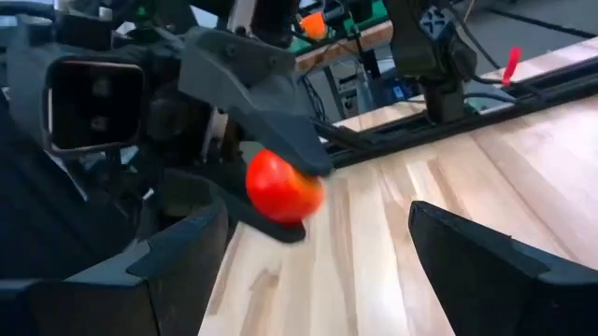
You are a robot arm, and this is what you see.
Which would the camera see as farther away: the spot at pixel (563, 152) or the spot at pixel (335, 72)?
spot at pixel (335, 72)

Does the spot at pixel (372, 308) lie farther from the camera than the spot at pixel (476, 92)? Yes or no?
No

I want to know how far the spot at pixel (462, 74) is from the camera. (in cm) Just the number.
41.2

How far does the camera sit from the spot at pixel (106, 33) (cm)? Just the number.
14.1

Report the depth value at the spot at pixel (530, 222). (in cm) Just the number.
29.1

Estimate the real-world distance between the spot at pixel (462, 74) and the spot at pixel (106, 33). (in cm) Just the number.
41.9

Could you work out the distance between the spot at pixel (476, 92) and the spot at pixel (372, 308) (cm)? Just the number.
36.8

